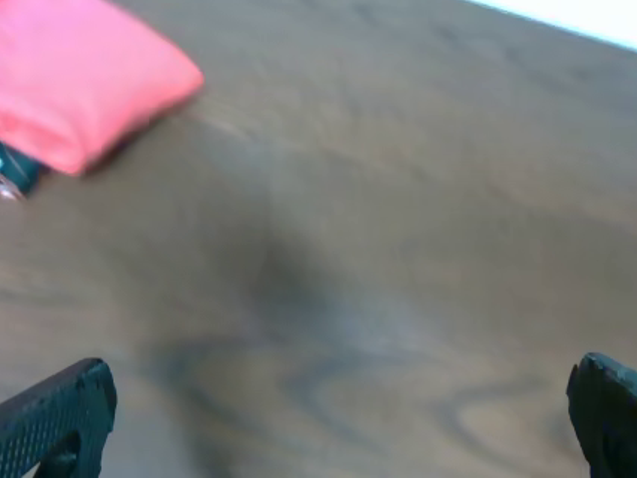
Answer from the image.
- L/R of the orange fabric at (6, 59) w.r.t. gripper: left
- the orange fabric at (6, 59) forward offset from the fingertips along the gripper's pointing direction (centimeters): 29
